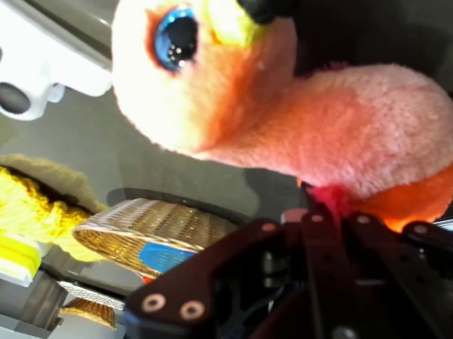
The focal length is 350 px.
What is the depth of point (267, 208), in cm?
34.3
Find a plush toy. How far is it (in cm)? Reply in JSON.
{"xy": [363, 130], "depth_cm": 13.6}
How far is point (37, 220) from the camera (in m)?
0.454
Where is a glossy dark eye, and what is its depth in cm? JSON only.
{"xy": [178, 26], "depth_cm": 10.9}
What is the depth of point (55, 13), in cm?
20.5
